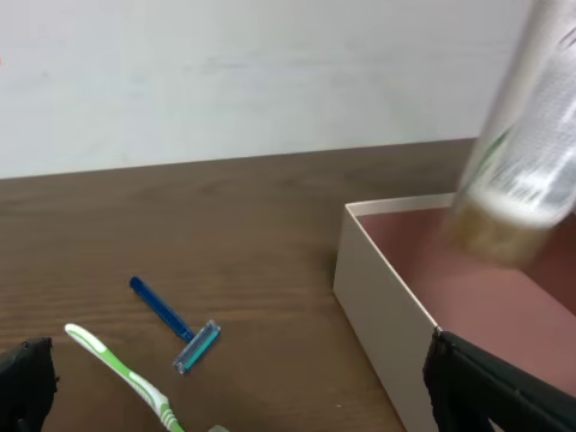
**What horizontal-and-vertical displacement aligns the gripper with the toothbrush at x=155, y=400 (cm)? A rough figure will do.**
left 5 cm, down 15 cm

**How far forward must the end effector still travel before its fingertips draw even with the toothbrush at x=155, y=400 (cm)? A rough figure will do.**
roughly 11 cm

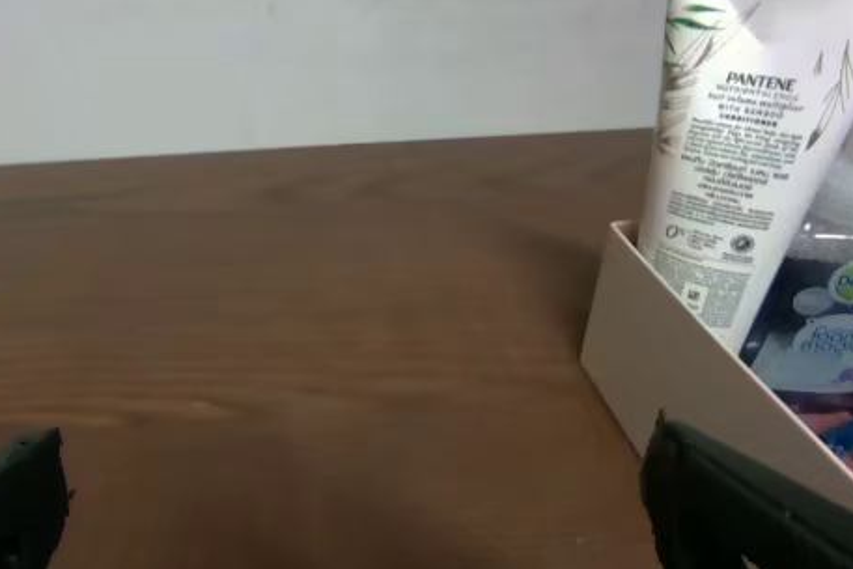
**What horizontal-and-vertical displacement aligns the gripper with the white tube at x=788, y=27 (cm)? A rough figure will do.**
right 16 cm, up 5 cm

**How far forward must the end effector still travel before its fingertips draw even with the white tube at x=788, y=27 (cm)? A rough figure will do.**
roughly 15 cm

